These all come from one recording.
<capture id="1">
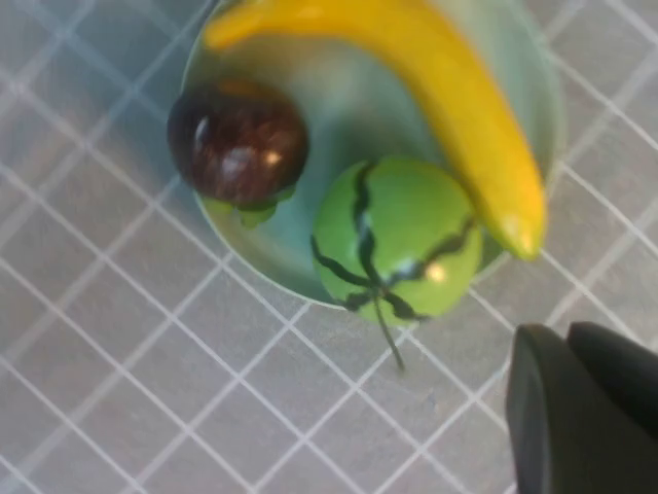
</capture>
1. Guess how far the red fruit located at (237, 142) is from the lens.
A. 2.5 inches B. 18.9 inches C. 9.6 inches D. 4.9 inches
C
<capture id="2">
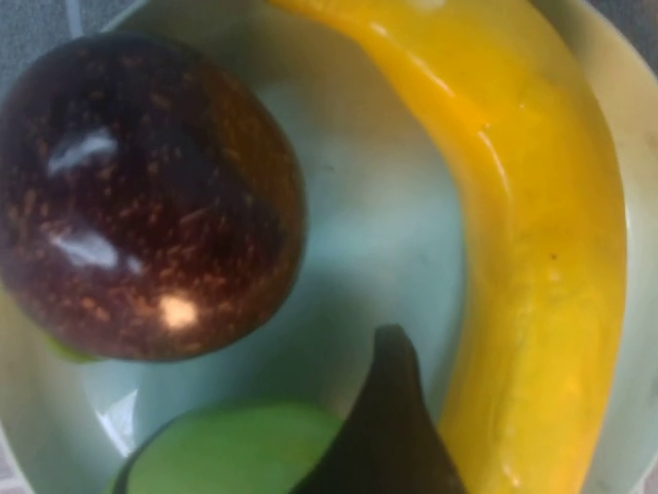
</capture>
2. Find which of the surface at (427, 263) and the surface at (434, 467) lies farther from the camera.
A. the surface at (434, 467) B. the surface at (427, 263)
B
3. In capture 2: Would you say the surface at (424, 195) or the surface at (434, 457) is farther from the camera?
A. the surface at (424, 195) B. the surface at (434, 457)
A
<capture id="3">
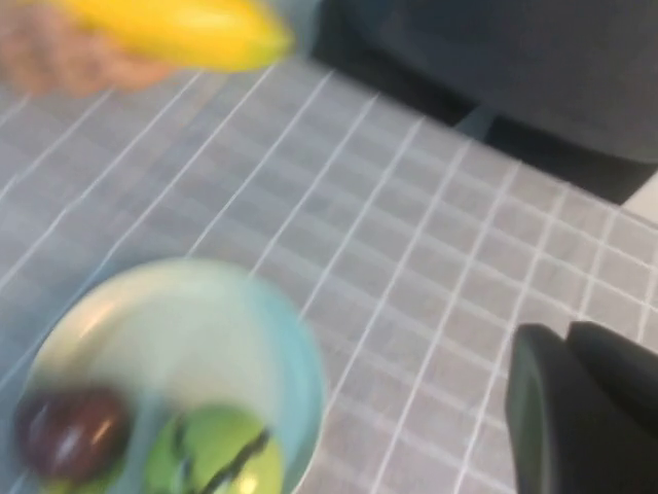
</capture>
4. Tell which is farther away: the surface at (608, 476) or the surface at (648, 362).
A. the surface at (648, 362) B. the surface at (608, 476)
A
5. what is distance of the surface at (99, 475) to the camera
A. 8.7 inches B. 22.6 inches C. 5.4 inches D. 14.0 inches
D
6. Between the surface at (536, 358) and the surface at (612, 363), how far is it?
0.5 inches
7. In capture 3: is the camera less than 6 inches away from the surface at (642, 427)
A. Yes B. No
A
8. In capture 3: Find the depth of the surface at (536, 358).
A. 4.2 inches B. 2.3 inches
A
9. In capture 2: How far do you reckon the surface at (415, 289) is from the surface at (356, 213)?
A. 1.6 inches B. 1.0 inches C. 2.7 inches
B
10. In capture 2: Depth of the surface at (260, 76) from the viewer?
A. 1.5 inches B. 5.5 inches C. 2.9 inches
B
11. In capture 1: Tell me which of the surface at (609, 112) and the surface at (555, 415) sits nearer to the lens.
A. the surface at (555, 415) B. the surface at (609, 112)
A
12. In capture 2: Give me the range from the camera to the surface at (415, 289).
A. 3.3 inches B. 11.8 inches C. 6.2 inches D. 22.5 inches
C
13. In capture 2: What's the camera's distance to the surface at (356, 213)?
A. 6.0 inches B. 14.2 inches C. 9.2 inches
A
